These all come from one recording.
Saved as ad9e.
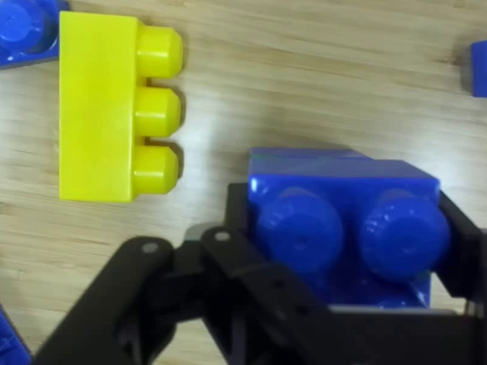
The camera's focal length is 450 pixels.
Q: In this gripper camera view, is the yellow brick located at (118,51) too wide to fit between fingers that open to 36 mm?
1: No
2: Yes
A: 2
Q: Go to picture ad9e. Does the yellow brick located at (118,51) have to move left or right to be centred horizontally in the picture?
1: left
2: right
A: 2
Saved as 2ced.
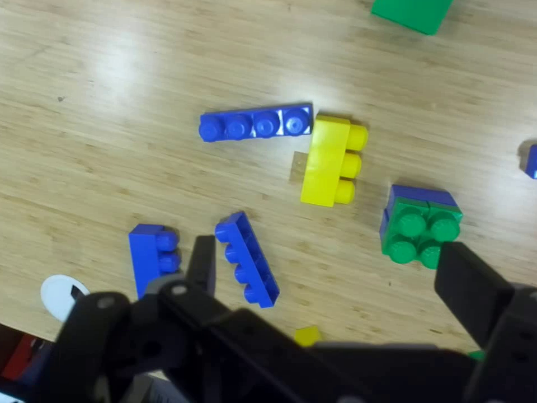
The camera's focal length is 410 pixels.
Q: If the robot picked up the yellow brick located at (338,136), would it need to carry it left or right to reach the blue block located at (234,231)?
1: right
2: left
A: 2
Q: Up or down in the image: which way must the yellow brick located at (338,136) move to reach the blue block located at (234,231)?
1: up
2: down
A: 2
